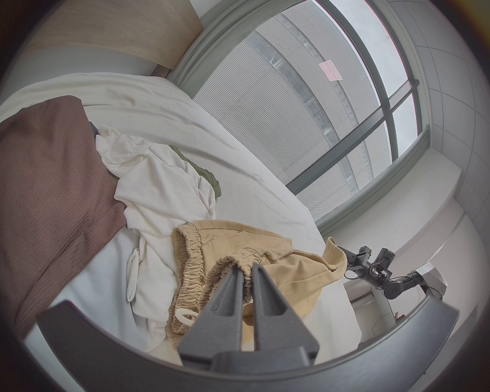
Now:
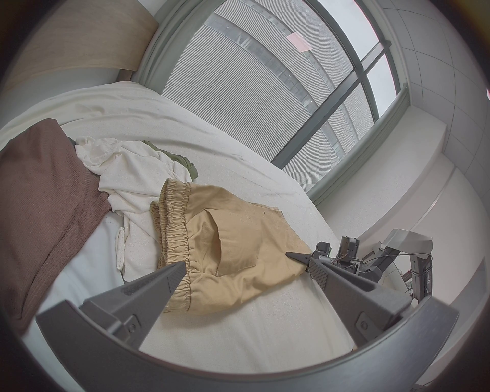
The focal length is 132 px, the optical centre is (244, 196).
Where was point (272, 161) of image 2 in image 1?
[287, 185]
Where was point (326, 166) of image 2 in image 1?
[338, 198]
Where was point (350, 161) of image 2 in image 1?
[362, 197]
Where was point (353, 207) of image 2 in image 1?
[359, 243]
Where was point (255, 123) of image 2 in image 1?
[277, 145]
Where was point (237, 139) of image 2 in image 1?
[257, 158]
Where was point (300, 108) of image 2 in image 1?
[320, 136]
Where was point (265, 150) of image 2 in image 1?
[280, 171]
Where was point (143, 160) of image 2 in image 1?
[170, 171]
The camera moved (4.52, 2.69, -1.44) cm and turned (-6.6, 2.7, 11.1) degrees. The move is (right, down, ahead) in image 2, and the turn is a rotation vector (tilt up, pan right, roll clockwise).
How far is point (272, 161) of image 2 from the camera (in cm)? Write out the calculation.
Match in image 1: (287, 185)
Lens distortion: small
With the camera's turn undone = (287, 185) rotated by (6.6, -2.7, -11.1) degrees = (277, 162)
Shift in x = 277 - 272 = 5 px, too small to triangulate
Depth ≈ 152.0 cm
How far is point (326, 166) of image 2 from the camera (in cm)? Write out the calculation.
Match in image 1: (338, 198)
Lens distortion: too large to triangulate
Depth ≈ 159.5 cm
